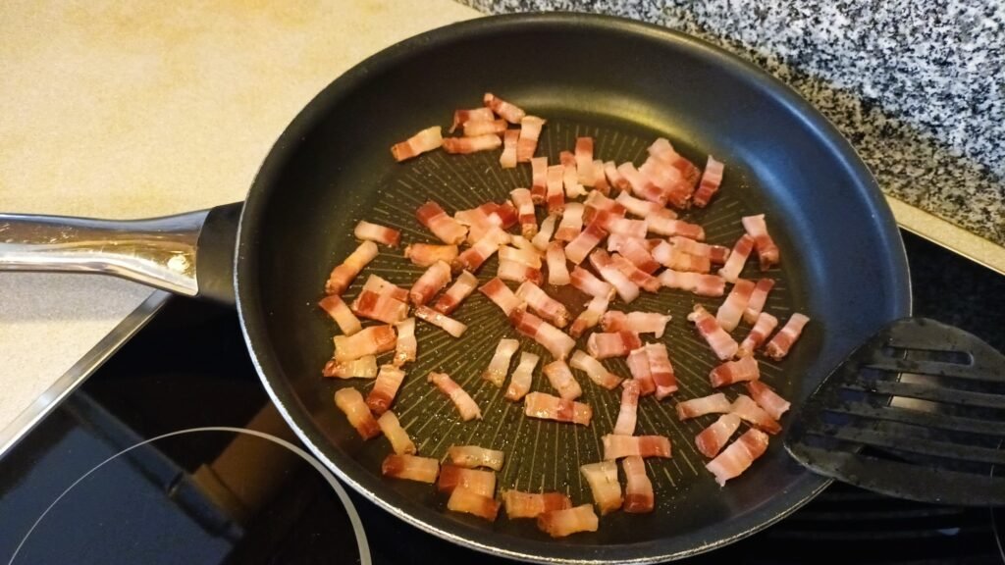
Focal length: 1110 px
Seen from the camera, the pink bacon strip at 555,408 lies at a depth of 18 in.
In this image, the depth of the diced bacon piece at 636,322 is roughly 19 in.
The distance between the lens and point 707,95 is 20 in.
